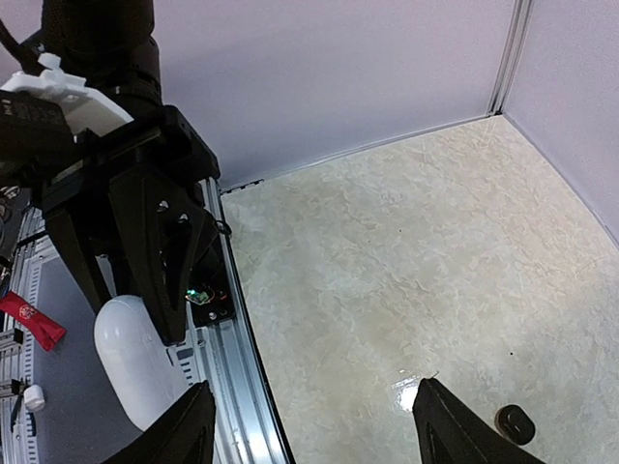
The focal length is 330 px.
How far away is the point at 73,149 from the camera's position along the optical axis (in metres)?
0.10

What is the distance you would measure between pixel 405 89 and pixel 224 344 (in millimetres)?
594

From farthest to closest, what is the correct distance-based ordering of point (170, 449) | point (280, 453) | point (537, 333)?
1. point (537, 333)
2. point (280, 453)
3. point (170, 449)

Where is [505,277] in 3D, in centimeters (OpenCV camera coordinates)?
(31.8, 7.7, 47.3)

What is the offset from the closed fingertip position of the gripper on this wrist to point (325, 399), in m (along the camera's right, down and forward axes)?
(0.019, 0.175, 0.313)

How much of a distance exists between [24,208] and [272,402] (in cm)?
88.8

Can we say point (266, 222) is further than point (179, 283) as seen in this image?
Yes

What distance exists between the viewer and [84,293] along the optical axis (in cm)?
12.7

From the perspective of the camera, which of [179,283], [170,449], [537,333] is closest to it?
[170,449]

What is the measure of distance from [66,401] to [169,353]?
20.50 inches

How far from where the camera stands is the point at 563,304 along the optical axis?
0.43 meters

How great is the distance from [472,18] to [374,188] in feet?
1.38

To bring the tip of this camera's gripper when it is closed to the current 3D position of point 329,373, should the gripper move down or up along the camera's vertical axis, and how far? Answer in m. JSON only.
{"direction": "down", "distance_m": 0.144}

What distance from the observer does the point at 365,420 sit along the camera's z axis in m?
0.38

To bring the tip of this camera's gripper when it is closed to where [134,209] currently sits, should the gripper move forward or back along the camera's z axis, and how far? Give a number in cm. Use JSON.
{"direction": "forward", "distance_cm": 3.2}

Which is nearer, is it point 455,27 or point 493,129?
point 455,27

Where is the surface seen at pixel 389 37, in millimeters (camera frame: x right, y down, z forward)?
(143, -354, 521)

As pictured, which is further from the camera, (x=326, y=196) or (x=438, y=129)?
(x=438, y=129)

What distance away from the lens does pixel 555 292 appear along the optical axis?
444 mm

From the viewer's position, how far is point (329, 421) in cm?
38.8

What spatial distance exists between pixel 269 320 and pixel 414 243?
0.866ft

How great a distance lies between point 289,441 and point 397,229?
372 millimetres

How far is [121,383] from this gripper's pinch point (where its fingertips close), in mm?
79

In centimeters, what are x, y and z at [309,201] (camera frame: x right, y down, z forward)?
(-0.3, -5.3, 59.9)

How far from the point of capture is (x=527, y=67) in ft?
1.92

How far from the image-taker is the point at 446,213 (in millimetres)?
556

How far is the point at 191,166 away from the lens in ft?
0.51
